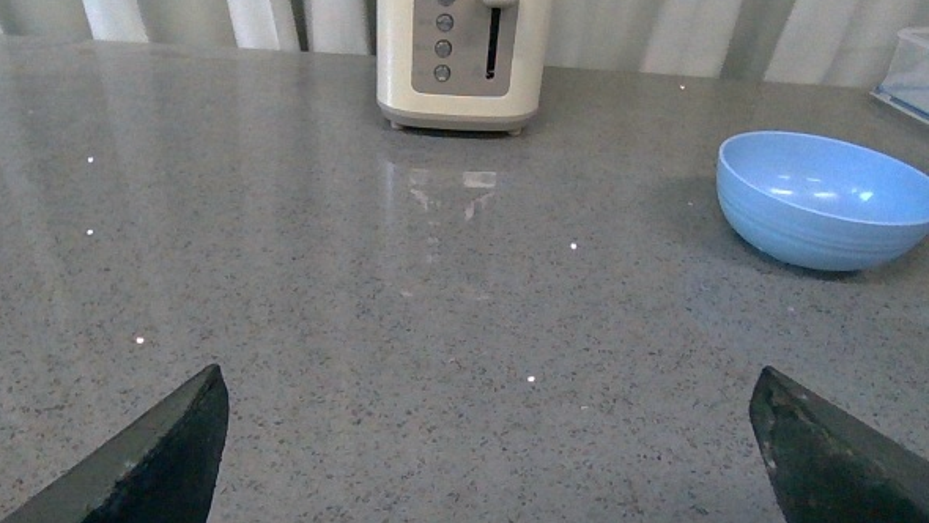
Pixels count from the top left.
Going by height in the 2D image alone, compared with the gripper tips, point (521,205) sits higher.
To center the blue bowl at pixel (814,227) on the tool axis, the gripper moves 21.9 centimeters to the right and 9.7 centimeters down.
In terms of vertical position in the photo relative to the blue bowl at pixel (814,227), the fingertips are further down.
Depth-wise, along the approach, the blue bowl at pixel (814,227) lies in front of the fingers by 24.5 centimeters.
